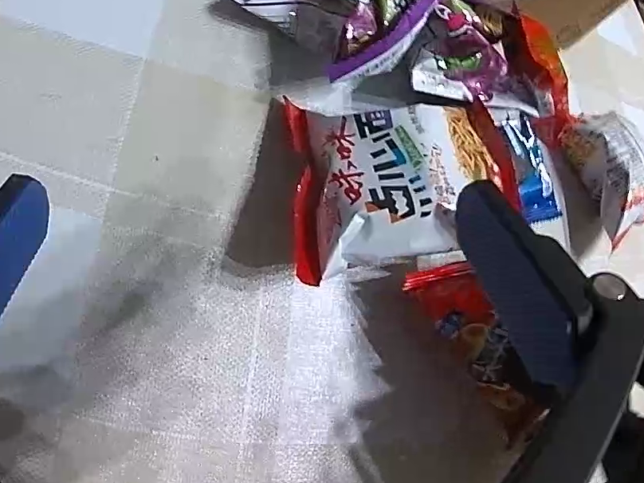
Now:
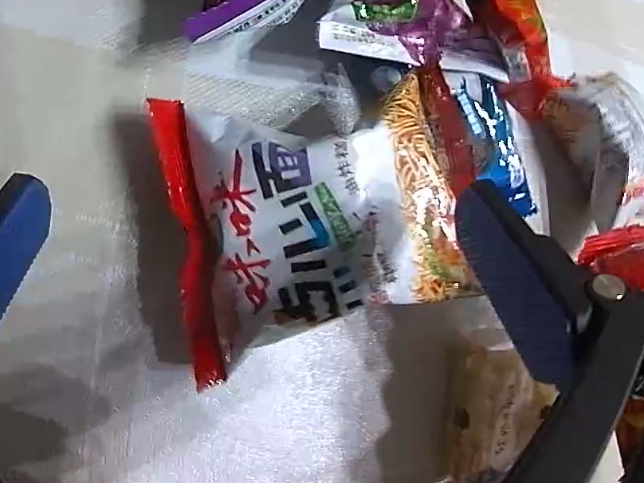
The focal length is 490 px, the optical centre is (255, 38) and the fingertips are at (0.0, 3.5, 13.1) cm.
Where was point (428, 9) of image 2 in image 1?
[485, 61]
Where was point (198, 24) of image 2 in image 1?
[333, 71]
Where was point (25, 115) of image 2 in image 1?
[185, 137]
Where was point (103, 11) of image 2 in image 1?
[238, 57]
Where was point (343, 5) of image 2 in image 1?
[428, 58]
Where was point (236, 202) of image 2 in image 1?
[349, 180]
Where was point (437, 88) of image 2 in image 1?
[485, 119]
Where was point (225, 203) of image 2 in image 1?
[341, 182]
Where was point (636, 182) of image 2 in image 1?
[635, 192]
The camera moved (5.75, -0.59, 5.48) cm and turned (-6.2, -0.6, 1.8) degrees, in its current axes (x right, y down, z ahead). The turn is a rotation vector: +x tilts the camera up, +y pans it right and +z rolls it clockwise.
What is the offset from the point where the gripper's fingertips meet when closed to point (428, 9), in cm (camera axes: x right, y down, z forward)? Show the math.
In image 1: (485, 61)
Lens distortion: too large to triangulate
Estimated depth ≈ 18.8 cm
Right of the camera ≈ 6.9 cm
Down from the camera ≈ -1.2 cm
From the fingertips = (right, down, depth) - fingertips = (6.9, -1.2, 18.8) - (0.0, 3.5, 13.1) = (6.9, -4.7, 5.7) cm
If I closed now, would that point be between the fingertips? no
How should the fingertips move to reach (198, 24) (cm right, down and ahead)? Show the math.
In image 1: (333, 71)
Lens distortion: small
Without the rotation = (333, 71) rotated by (6.2, 0.6, -1.8) degrees = (338, 15)
Parallax in x = 338 - 198 = 140 px
Pixels from centre = 338 - 255 = 83 px
Depth = (focal length · move right - pixels from centre · move ahead) / parallax = (490 · 5.75 - 83 · 5.48) / 140 = (2817.5 - 454.84) / 140 = 2362.66 / 140 = 16.9 cm
Right of the camera = (x - centre x) · depth / focal length = (198 - 255) · 16.9 / 490 = -2.0 cm
Down from the camera = (y - centre y) · depth / focal length = (24 - 38) · 16.9 / 490 = -0.5 cm
From the fingertips = (right, down, depth) - fingertips = (-2.0, -0.5, 16.9) - (0.0, 3.5, 13.1) = (-2.0, -4.0, 3.8) cm
If I closed now, would that point be between the fingertips? no
